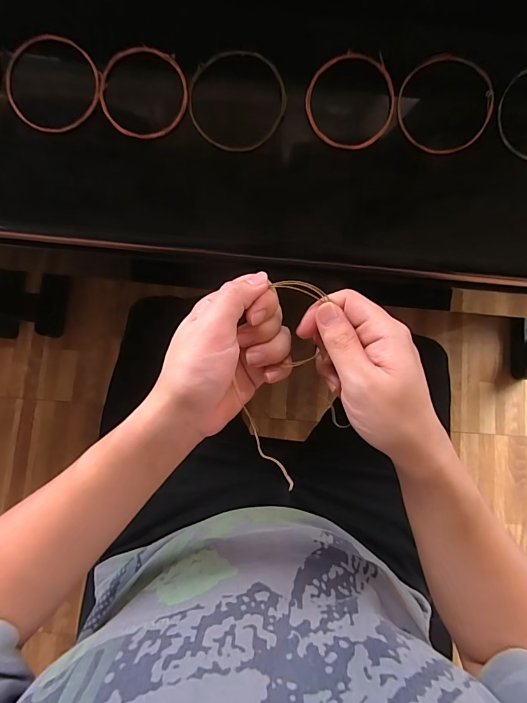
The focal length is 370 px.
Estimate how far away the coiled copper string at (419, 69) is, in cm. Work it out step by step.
Opposite edges: (445, 54), (445, 155)
Actual size ~ 8.2 cm
Apparent size = 155 - 54 = 101 px
Depth = focal length * actual size / apparent size = 370 * 8.2 / 101 = 30.0 cm
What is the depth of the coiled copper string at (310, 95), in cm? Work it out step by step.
Opposite edges: (349, 51), (349, 150)
Actual size ~ 7.9 cm
Apparent size = 150 - 51 = 99 px
Depth = focal length * actual size / apparent size = 370 * 7.9 / 99 = 29.5 cm
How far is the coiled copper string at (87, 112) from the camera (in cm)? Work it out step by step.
Opposite edges: (52, 34), (52, 134)
Actual size ~ 7.9 cm
Apparent size = 134 - 34 = 100 px
Depth = focal length * actual size / apparent size = 370 * 7.9 / 100 = 29.2 cm
